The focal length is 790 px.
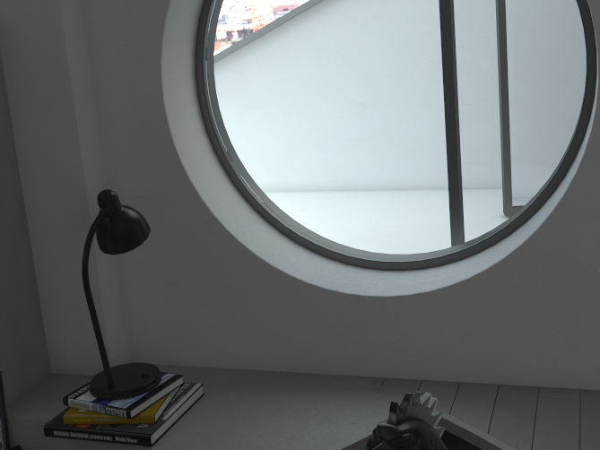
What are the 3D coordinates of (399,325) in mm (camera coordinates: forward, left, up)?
(2742, -343, -347)

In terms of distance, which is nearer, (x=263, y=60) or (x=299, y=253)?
(x=299, y=253)

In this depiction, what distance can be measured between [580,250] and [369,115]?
815 inches

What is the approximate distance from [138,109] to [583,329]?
1.70 m

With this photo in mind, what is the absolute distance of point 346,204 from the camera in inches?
894

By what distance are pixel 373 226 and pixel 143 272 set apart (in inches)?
755

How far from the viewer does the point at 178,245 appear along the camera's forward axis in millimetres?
2956

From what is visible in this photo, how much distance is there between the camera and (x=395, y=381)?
2774 millimetres

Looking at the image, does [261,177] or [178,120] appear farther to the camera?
[261,177]

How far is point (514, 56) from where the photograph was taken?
4700 cm

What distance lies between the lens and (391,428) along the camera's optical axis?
69.9 inches

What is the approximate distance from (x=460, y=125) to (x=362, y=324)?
3745 cm

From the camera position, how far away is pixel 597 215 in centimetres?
243

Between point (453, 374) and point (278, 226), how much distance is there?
872 mm

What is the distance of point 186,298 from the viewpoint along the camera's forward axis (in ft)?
9.86

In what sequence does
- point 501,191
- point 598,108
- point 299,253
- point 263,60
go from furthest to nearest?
1. point 501,191
2. point 263,60
3. point 299,253
4. point 598,108

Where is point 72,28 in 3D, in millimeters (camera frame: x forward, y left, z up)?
(2784, 793, 687)

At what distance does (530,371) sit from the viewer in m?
2.63

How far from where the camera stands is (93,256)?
9.64 feet

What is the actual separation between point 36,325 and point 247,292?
822 millimetres

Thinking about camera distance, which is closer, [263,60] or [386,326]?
[386,326]

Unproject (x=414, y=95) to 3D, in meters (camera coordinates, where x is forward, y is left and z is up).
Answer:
(22.58, -3.30, 3.72)

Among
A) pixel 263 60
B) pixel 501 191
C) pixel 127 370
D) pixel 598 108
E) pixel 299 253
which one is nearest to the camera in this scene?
pixel 598 108
